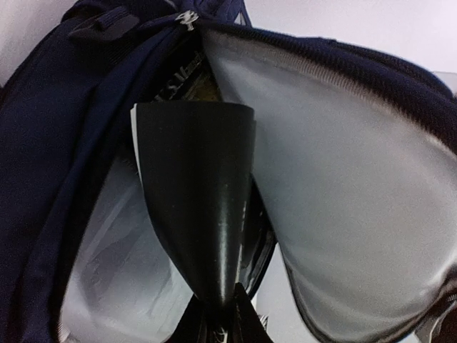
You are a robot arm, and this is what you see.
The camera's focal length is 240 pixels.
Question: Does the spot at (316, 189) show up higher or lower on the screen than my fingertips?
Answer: higher

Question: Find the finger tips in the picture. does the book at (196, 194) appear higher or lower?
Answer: higher

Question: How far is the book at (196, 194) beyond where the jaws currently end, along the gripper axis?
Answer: 6 millimetres

